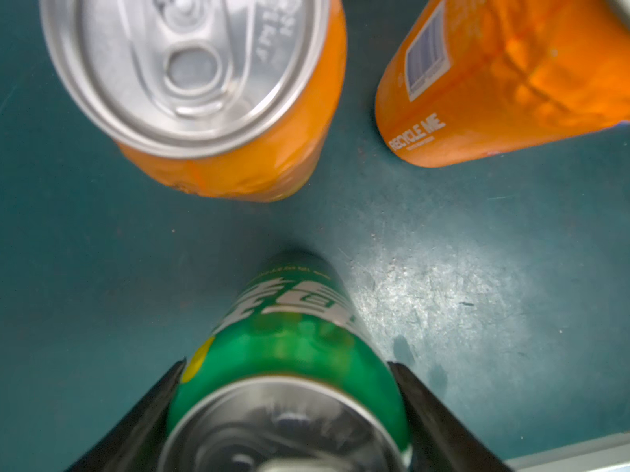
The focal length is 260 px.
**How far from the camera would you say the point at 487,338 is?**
roughly 17.7 centimetres

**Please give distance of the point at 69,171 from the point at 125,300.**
roughly 8.5 centimetres

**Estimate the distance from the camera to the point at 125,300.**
roughly 16.2 centimetres

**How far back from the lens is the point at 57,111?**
roughly 14.8 centimetres

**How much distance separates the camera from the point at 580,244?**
roughly 17.4 centimetres

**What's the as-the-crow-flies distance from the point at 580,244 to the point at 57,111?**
roughly 32.9 centimetres

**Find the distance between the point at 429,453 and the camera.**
roughly 6.9 centimetres

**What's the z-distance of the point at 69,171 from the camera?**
roughly 15.2 centimetres

